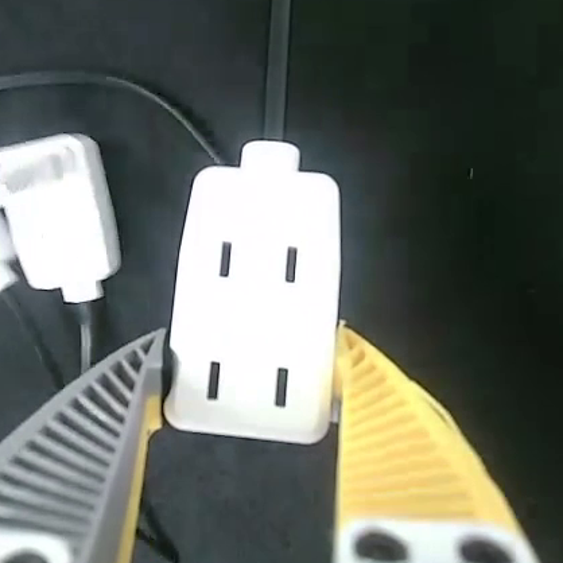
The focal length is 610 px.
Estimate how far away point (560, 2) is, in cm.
19.4
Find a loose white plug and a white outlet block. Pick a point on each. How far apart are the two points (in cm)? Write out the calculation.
Loose white plug: pixel (57, 213), depth ≈ 19.7 cm
White outlet block: pixel (256, 280), depth ≈ 12.7 cm
Gap across the image ≈ 6.3 cm
Depth gap = 19.7 − 12.7 = 7.0 cm
Total distance = √(gap across the image² + depth gap²) = √(6.3² + 7.0²) = 9.4 cm
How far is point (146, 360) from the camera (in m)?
0.117
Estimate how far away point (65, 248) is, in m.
0.203
